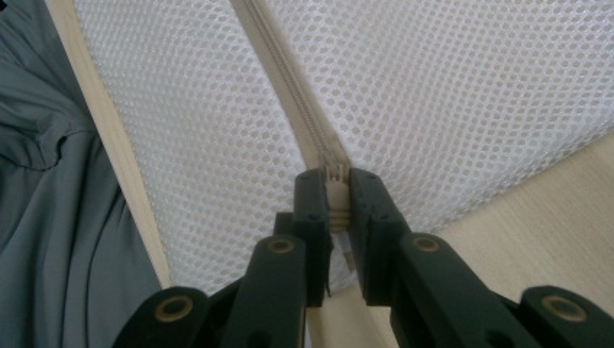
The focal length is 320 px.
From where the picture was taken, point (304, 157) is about 12.6 cm away.
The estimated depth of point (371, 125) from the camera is 13.7 cm.
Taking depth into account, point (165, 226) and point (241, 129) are 5.7 cm apart.
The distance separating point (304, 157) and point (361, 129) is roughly 2.8 cm.
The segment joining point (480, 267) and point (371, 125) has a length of 7.3 cm.
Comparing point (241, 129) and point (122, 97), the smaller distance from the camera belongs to point (241, 129).
